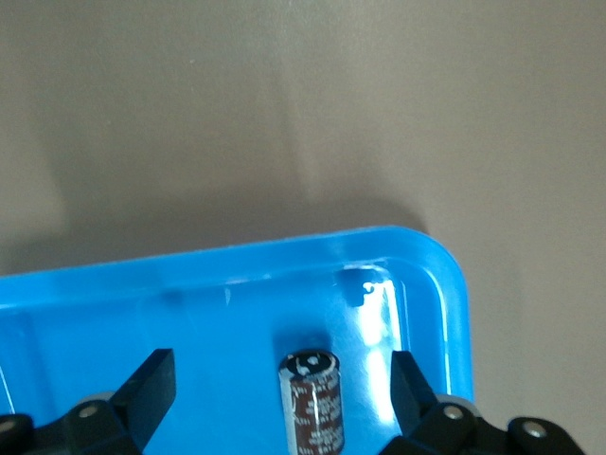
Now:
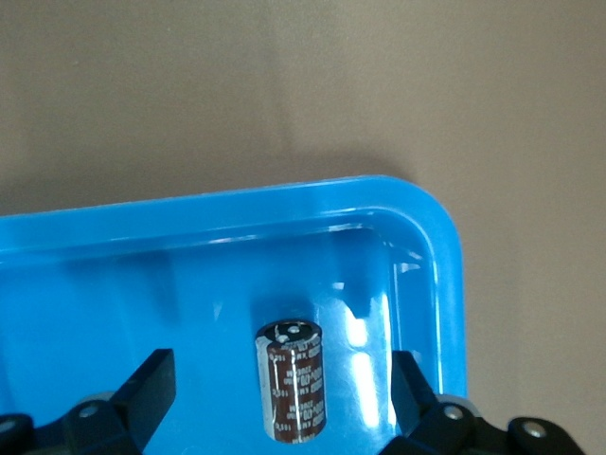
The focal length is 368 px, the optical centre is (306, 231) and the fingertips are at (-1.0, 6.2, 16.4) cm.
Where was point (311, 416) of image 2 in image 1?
[331, 441]
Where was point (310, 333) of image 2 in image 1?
[328, 364]
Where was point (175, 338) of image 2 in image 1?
[202, 367]
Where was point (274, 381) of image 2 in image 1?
[297, 411]
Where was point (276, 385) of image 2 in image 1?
[299, 414]
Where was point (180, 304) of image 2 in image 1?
[203, 336]
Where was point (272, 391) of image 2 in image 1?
[295, 420]
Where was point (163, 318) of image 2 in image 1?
[188, 347]
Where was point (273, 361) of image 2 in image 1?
[295, 393]
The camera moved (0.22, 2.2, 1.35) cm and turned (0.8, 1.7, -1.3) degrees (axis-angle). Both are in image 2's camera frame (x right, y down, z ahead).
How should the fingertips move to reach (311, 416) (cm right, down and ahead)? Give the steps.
In image 1: (331, 441)
Lens distortion: small
Corrected for the turn = (331, 441) rotated by (-0.8, -1.7, 1.3) degrees = (315, 448)
Parallax in y = 448 - 416 = 32 px
Pixels from centre = 448 - 231 = 217 px
Depth = (focal length * move down - pixels from centre * move ahead) / parallax = (368 * 2.2 - 217 * 1.35) / 32 = (809.6 - 292.95) / 32 = 516.65 / 32 = 16.1 cm
Right of the camera = (x - centre x) * depth / focal length = (311 - 306) * 16.1 / 368 = 0.2 cm
Down from the camera = (y - centre y) * depth / focal length = (416 - 231) * 16.1 / 368 = 8.1 cm
Offset = (right, down, depth) - fingertips = (0.2, 8.1, 16.1) - (-1.0, 6.2, 16.4) = (1.2, 1.9, -0.3) cm
If I closed now, would that point be between the fingertips? no
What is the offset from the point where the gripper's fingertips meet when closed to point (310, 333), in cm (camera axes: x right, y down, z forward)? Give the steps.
In image 1: (328, 364)
Lens distortion: small
Corrected for the turn = (328, 364) rotated by (-0.8, -1.7, 1.3) degrees = (314, 370)
Parallax in y = 370 - 333 = 37 px
Pixels from centre = 370 - 231 = 139 px
Depth = (focal length * move down - pixels from centre * move ahead) / parallax = (368 * 2.2 - 139 * 1.35) / 37 = (809.6 - 187.65) / 37 = 621.95 / 37 = 16.8 cm
Right of the camera = (x - centre x) * depth / focal length = (310 - 306) * 16.8 / 368 = 0.2 cm
Down from the camera = (y - centre y) * depth / focal length = (333 - 231) * 16.8 / 368 = 4.7 cm
Offset = (right, down, depth) - fingertips = (0.2, 4.7, 16.8) - (-1.0, 6.2, 16.4) = (1.2, -1.5, 0.4) cm
If I closed now, would that point be between the fingertips? maybe
